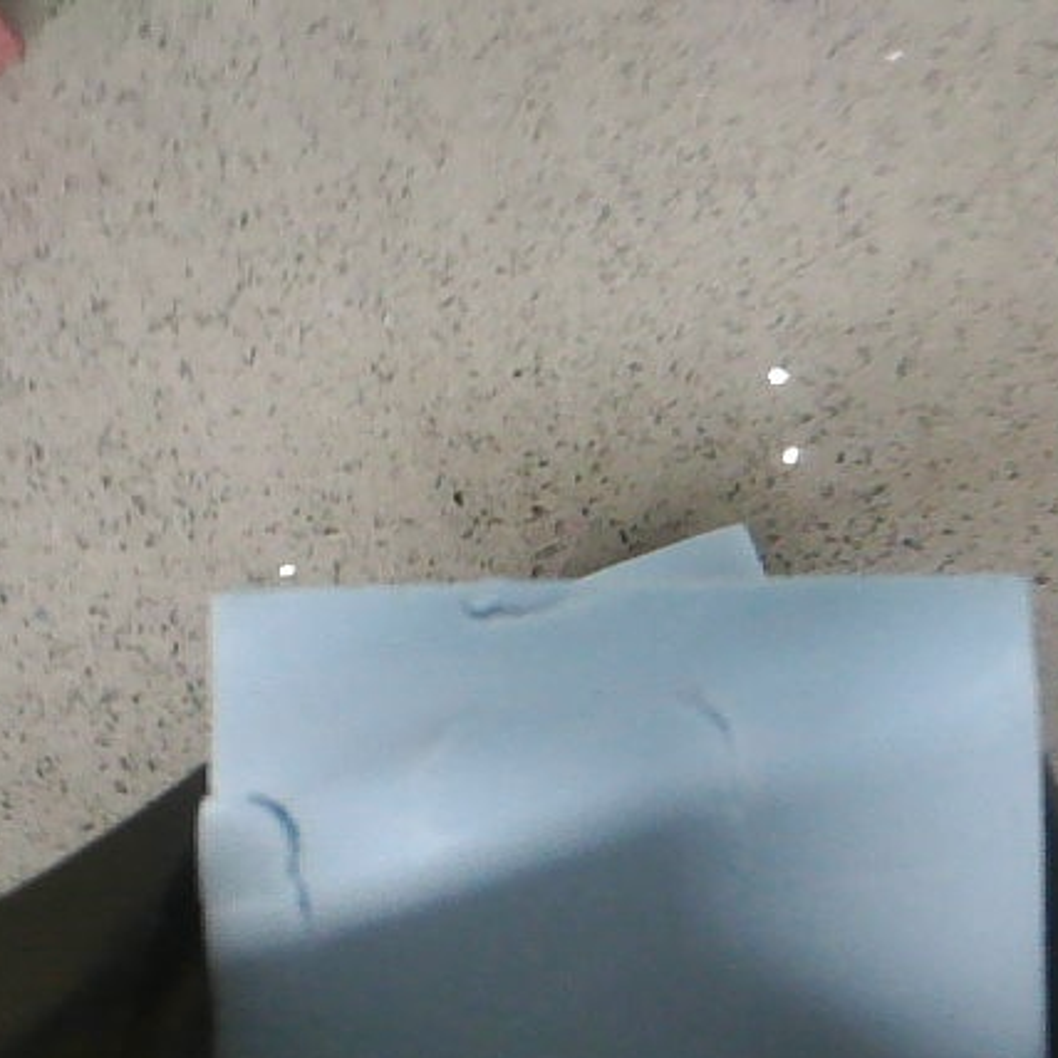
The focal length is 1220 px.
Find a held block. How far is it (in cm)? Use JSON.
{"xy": [620, 856], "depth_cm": 8.7}
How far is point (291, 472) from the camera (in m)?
0.241
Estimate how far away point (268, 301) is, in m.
0.250
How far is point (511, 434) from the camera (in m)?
0.245
